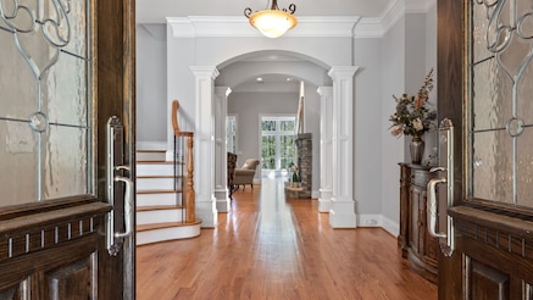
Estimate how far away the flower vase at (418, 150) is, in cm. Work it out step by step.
Edge pixels: (417, 135), (417, 164)
True span ≈ 27.7 cm
Apparent span = 164 − 135 = 29 px
Focal length ≈ 360 px
Distance from the camera = focal length × true span / apparent span = 360 × 27.7 / 29 = 343.9 cm
